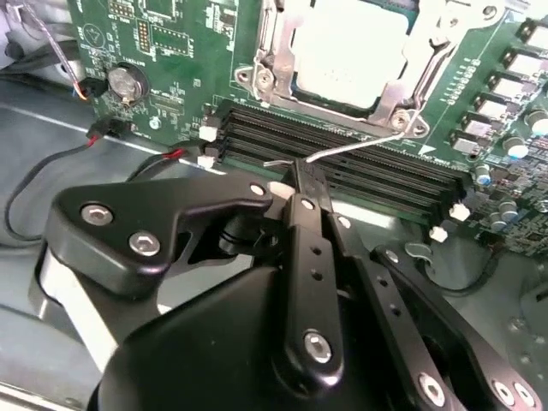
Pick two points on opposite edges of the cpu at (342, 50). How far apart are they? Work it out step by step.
True span ≈ 4.8 cm
Edges: (295, 38), (402, 65)
Span in the image = √((402 − 295)² + (65 − 38)²) = 110 px
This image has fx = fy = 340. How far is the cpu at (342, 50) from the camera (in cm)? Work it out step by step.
Distance from the camera = focal length × true span / span in the image = 340 × 4.8 / 110 = 14.8 cm
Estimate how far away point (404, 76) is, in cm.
14.9
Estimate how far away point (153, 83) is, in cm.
19.1
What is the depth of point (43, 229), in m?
0.17
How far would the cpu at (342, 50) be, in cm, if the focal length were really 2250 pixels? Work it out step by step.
Distance from the camera = focal length × true span / span in the image = 2250 × 4.8 / 110 = 98.2 cm
